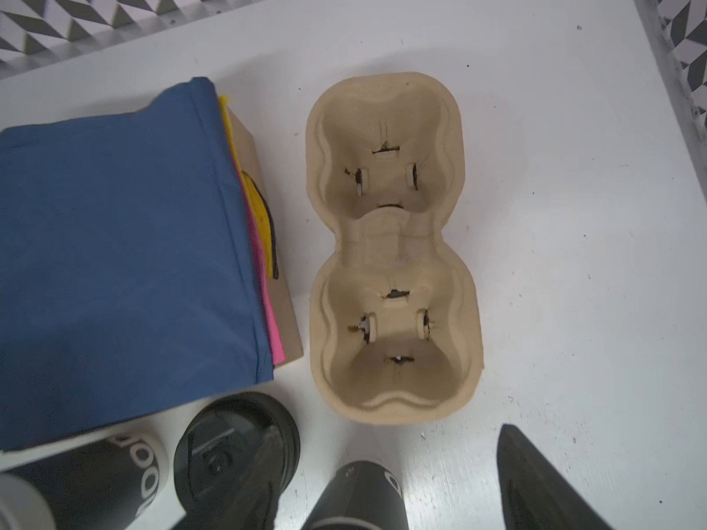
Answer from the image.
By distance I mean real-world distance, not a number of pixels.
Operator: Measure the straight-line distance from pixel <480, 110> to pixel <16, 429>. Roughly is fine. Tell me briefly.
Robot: Straight-line distance, pixel <480, 110> to pixel <16, 429>: 44 cm.
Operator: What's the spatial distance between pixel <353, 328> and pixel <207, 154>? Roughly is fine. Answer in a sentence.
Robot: The distance from pixel <353, 328> to pixel <207, 154> is 16 cm.
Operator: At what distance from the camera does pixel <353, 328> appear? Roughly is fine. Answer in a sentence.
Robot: The estimated depth of pixel <353, 328> from the camera is 21 cm.
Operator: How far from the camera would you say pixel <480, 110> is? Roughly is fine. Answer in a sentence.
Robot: Pixel <480, 110> sits 28 cm from the camera.
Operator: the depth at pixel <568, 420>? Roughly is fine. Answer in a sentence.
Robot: The camera's distance to pixel <568, 420> comes out to 23 cm.
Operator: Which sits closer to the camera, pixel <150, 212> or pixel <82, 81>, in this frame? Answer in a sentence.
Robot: Pixel <150, 212> and pixel <82, 81> differ in depth, and the closer of them is pixel <150, 212>.
